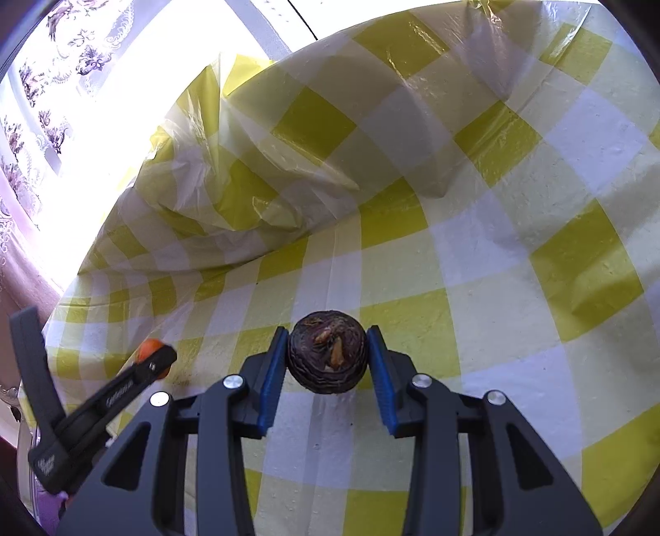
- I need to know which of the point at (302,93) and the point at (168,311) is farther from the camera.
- the point at (168,311)
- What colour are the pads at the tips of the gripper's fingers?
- Blue
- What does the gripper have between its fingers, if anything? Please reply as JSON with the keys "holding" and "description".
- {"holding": true, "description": "a dark brown, wrinkled round object"}
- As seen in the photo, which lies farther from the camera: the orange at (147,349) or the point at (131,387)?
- the orange at (147,349)
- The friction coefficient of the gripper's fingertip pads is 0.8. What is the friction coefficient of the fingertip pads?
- 0.8
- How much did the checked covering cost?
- Can't tell from the photo
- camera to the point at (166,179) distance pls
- 208 millimetres
